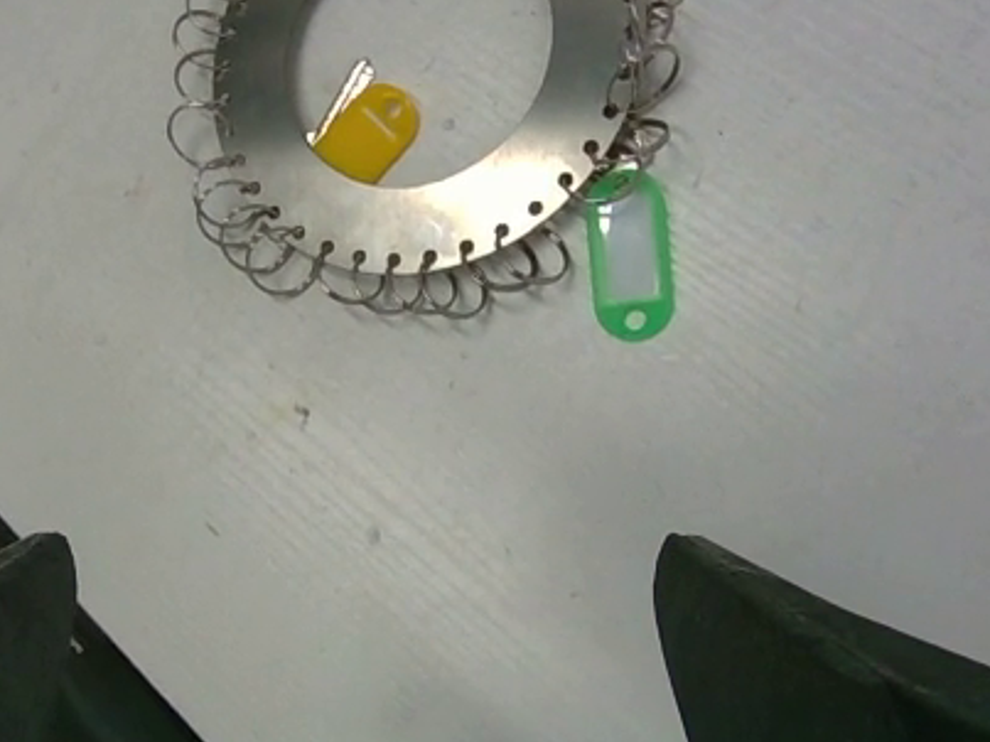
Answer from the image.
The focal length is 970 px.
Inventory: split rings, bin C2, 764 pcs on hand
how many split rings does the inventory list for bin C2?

The inventory lists 764 pcs of split rings in bin C2.

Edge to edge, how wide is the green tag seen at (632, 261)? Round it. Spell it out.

two centimetres

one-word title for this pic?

Rings

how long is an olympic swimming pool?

50 metres

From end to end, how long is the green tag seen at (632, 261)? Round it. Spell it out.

five centimetres

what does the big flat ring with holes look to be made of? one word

Metal

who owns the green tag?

Can't tell who owns it from a photo.

